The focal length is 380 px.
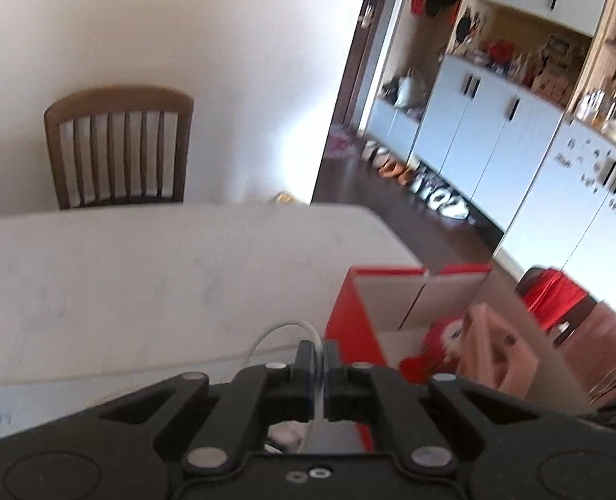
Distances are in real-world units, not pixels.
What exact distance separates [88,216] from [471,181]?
6.741 ft

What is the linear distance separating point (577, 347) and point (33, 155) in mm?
1413

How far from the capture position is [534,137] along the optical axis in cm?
162.0

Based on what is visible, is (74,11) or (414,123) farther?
(414,123)

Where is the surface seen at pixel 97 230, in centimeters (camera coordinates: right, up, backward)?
(-28.9, 2.9, -46.7)

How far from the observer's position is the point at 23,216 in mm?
449

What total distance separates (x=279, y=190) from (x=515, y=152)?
1.27 m

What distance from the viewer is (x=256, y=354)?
1.241 feet

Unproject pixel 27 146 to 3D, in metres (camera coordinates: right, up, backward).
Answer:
(-0.824, 0.308, -0.860)

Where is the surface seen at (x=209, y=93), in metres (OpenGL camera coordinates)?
(-0.294, 0.465, -1.035)

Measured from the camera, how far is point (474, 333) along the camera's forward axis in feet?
1.03

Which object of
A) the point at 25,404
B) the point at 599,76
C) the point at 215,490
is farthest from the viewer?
the point at 599,76

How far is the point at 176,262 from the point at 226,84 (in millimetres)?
779

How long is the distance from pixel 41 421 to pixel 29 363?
0.222ft

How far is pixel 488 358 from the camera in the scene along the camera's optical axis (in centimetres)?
29.5

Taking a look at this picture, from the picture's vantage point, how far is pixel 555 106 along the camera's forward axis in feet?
4.86

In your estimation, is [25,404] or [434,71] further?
[434,71]

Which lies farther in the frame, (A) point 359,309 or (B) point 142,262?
(B) point 142,262

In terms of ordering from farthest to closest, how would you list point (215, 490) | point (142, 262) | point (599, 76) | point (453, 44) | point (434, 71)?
point (434, 71) > point (453, 44) > point (599, 76) > point (142, 262) > point (215, 490)

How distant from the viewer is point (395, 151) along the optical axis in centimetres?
263.6

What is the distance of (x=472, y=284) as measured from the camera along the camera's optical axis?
42.0cm

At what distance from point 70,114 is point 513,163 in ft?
6.41

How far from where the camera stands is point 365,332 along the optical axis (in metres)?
0.32
